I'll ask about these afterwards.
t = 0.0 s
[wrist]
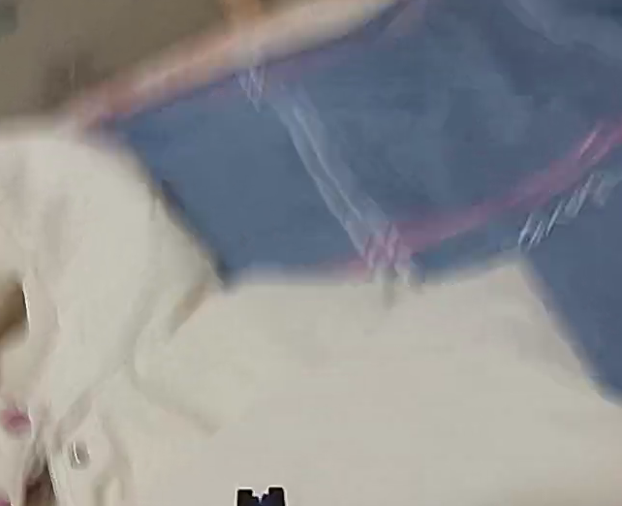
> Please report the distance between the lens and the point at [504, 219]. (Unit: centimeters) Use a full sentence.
In camera coordinates, the point at [504, 219] has a depth of 36.3 centimeters.
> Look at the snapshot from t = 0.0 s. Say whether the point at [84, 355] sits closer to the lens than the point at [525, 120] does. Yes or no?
Yes.
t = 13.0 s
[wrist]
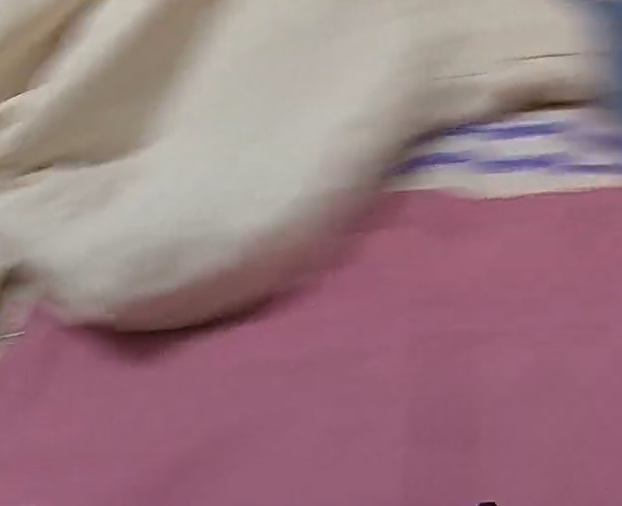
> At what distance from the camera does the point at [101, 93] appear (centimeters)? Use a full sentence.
The estimated depth of the point at [101, 93] from the camera is 30.2 centimeters.
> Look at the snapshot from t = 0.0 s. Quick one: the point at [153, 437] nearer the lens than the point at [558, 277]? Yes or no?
Yes.
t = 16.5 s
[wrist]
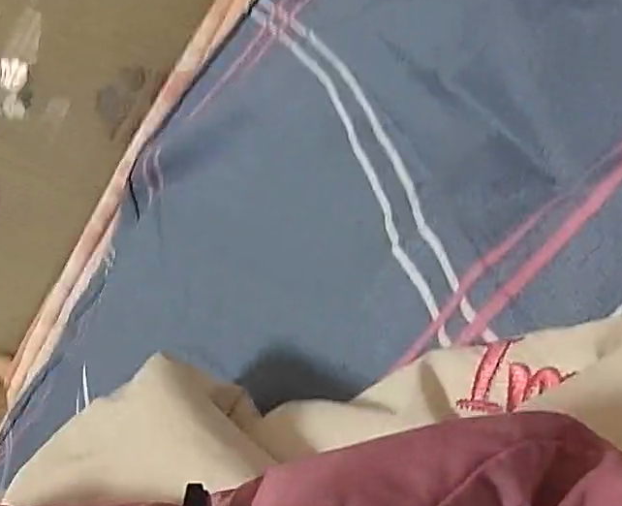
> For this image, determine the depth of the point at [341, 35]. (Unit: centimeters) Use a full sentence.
The point at [341, 35] appears at a camera distance of 27.3 centimeters.
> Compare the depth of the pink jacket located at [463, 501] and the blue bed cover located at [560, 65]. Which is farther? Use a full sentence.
Out of the pink jacket located at [463, 501] and the blue bed cover located at [560, 65], the one further from the camera is the blue bed cover.
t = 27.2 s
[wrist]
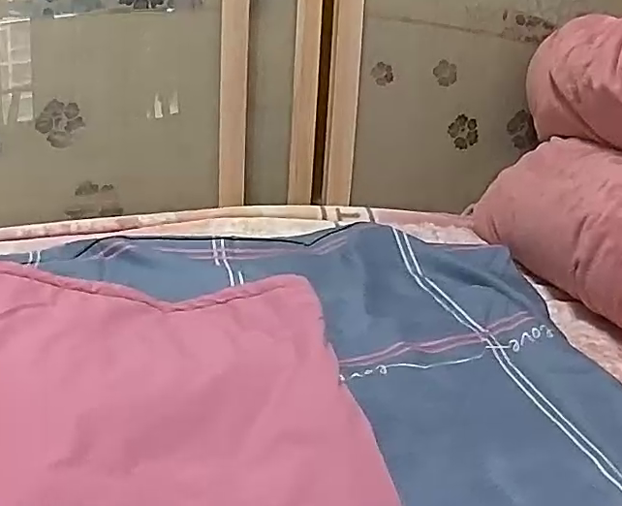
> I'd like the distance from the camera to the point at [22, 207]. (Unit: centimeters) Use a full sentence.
Relative to the camera, the point at [22, 207] sits at a depth of 105.1 centimeters.
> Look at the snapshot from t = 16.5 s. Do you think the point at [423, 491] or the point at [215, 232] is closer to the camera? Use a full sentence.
In the comparison between the point at [423, 491] and the point at [215, 232], the closer to the camera is the point at [423, 491].
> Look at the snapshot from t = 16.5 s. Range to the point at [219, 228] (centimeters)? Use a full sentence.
The point at [219, 228] is at a depth of 29.8 centimeters.
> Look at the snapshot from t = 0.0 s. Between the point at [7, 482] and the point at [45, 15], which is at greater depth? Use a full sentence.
As for the point at [7, 482] and the point at [45, 15], the farther away is the point at [45, 15].
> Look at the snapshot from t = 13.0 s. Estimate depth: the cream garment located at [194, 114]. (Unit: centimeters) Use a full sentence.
The z-distance from the camera to the cream garment located at [194, 114] is 29.6 centimeters.
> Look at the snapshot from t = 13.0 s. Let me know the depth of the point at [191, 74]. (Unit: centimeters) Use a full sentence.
The picture puts the point at [191, 74] at a depth of 31.1 centimeters.
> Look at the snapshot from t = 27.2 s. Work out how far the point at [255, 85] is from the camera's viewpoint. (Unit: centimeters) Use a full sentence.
The point at [255, 85] has a depth from the camera of 112.8 centimeters.
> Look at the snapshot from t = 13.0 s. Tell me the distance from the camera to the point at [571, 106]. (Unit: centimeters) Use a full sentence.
Measured from the camera, the point at [571, 106] is 28.0 centimeters away.
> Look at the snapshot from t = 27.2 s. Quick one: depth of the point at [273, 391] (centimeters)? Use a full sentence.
Looking through the camera, the point at [273, 391] is about 46.9 centimeters away.
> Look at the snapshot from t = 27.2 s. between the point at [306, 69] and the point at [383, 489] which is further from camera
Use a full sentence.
Of the point at [306, 69] and the point at [383, 489], the more distant from the viewpoint is the point at [306, 69].
